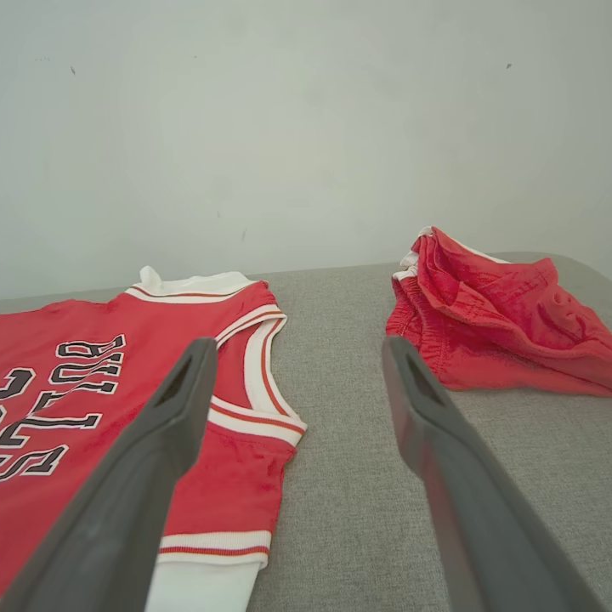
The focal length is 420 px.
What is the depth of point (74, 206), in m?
0.594
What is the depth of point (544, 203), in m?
0.611
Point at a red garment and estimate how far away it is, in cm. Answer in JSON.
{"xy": [504, 334], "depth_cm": 27.6}
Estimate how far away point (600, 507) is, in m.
0.218
